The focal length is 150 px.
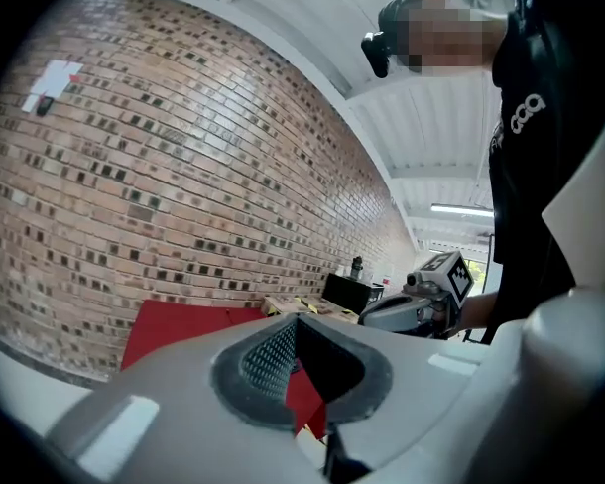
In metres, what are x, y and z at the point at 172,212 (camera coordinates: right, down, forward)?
(-0.566, -0.128, 0.517)

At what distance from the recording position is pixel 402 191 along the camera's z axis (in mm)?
2781

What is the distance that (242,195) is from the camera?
2.389ft

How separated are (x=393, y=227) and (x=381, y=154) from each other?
133.6cm

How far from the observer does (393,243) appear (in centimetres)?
272.8

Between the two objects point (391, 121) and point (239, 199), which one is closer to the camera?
point (239, 199)

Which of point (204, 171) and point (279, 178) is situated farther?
point (279, 178)

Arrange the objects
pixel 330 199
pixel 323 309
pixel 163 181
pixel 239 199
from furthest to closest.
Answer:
pixel 330 199 > pixel 323 309 > pixel 239 199 > pixel 163 181

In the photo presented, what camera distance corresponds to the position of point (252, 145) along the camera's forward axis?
0.707 metres

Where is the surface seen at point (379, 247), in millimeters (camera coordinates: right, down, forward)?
(1188, 84, 2177)

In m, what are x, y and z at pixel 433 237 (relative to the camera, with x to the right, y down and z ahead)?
(4.153, -0.139, 3.885)

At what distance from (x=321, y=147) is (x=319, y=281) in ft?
3.622

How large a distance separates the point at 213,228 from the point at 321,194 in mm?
807

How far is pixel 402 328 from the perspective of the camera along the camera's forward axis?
6.50 inches

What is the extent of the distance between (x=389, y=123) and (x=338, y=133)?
3.034 ft

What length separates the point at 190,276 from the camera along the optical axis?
608mm

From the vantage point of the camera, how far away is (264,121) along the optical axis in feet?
2.356

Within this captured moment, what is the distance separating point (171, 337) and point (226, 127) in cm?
94.8

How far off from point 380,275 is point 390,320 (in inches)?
104.85

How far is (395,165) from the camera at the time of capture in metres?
2.140

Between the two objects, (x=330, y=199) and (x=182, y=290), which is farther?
(x=330, y=199)

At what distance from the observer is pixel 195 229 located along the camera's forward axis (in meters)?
0.601

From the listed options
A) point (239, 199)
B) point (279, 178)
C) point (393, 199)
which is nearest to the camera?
point (239, 199)
